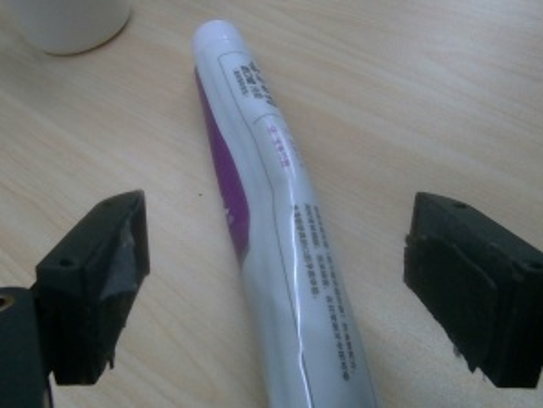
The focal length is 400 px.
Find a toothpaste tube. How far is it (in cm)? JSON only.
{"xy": [317, 375], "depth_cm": 10.2}
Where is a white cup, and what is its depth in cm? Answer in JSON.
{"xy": [68, 4], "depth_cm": 21.9}
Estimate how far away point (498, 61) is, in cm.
19.7
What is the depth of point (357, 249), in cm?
15.2
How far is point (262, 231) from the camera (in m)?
0.13
